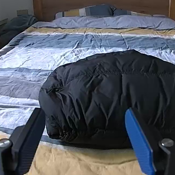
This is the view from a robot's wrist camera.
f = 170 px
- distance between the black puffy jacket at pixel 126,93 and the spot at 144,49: 74.4 centimeters
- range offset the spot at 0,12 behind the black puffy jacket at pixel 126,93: 137.1 centimeters
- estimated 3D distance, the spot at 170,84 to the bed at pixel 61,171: 35.7 centimeters
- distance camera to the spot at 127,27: 153.3 centimeters
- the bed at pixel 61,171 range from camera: 36.3 centimeters
